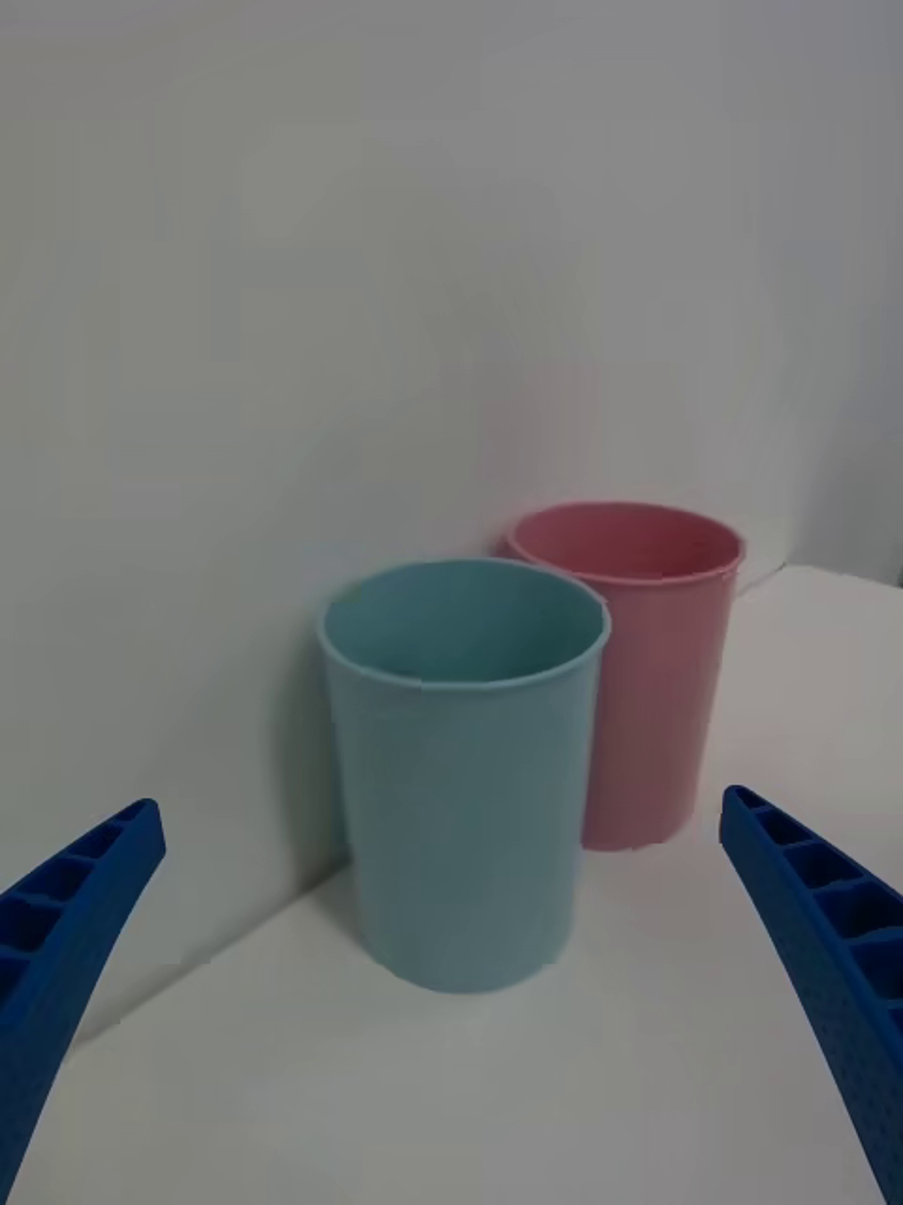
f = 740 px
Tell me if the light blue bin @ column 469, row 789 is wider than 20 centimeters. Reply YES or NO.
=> NO
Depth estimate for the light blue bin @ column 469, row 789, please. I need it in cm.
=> 38.2 centimeters
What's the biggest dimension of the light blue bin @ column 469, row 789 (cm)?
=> 26.6 centimeters
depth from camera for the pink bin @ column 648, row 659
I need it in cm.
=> 48.0 centimeters
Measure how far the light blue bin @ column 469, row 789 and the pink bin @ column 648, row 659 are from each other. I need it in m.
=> 0.166 meters
